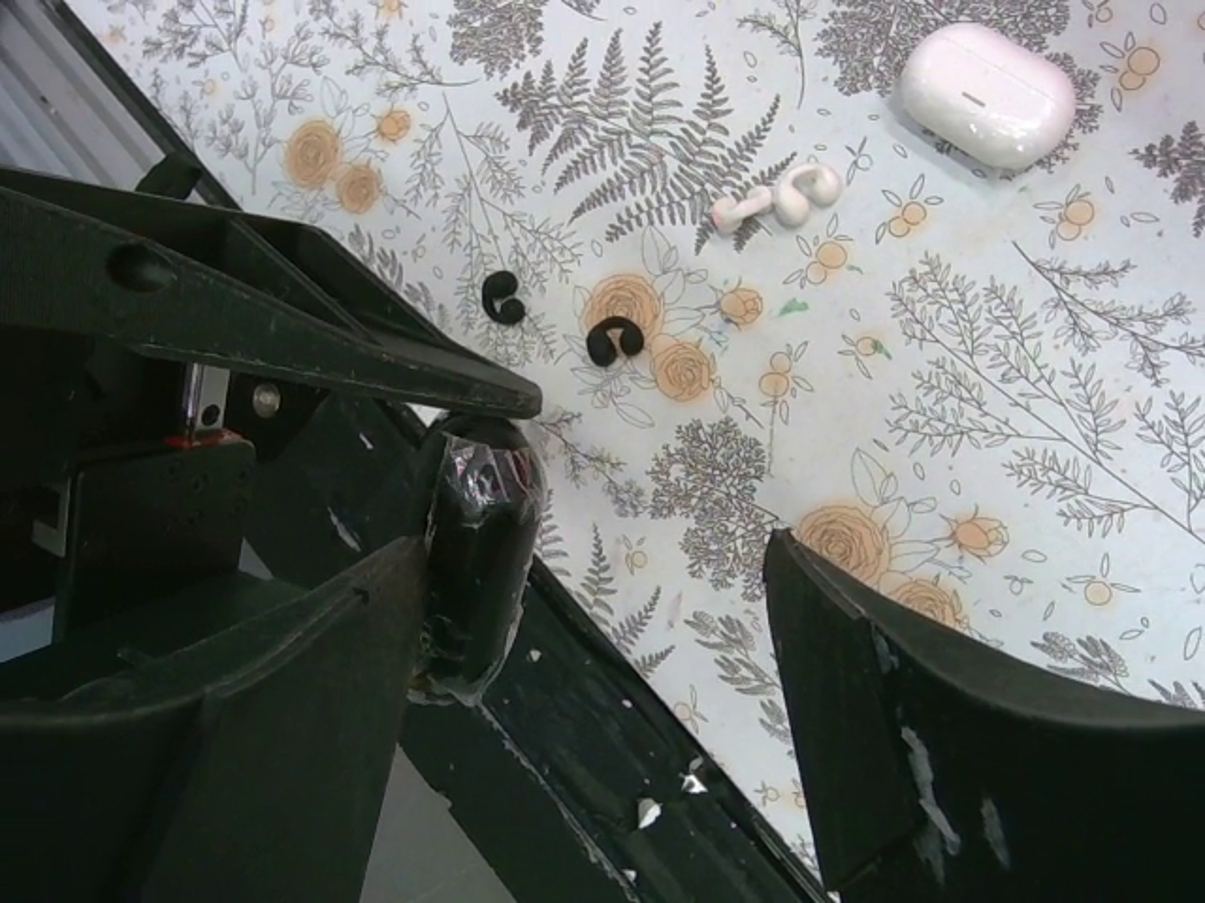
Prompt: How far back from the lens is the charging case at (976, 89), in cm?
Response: I'd say 28.1 centimeters.

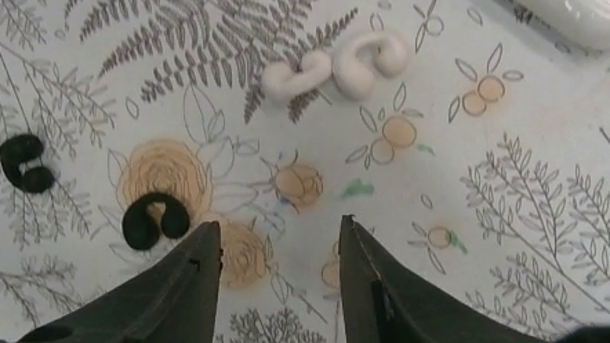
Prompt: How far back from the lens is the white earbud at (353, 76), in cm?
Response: I'd say 19.4 centimeters.

